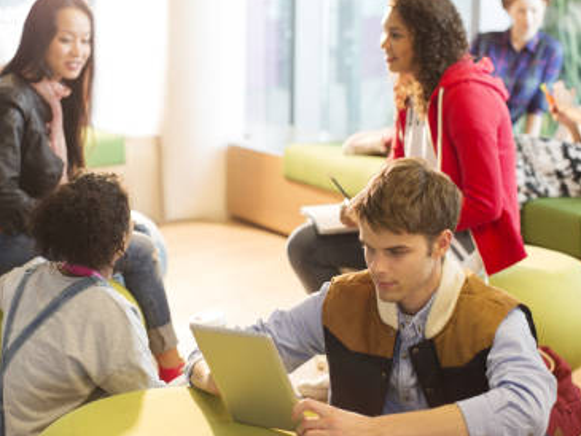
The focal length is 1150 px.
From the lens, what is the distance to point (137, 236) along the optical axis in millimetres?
3334

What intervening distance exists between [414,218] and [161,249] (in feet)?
6.21

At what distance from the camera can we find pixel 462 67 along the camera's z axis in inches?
126

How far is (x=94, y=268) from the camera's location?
2.59 meters

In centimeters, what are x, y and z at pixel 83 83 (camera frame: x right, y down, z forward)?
(-64, -42, 356)

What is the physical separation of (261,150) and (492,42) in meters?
1.48

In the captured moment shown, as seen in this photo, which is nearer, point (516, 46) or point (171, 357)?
point (171, 357)

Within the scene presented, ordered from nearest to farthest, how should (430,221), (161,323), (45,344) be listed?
(430,221), (45,344), (161,323)

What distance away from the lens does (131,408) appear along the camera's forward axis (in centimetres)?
228

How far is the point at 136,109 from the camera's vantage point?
6.32 m

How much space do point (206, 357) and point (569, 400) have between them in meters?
1.26

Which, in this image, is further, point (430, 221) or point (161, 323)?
point (161, 323)

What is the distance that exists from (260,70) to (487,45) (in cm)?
191

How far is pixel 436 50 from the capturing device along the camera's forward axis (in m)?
3.21

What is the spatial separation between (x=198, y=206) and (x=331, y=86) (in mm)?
1079

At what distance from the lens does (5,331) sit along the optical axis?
261cm

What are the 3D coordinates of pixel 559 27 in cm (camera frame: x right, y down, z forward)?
(128, -91, 556)

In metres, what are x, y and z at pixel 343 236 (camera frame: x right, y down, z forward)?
(0.17, 0.06, 3.73)

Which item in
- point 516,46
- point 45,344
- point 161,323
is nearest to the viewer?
point 45,344

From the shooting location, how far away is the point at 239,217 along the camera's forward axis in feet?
20.9

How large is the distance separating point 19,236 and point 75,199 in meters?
0.81

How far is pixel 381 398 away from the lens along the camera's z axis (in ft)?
7.18

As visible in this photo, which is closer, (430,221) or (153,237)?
(430,221)
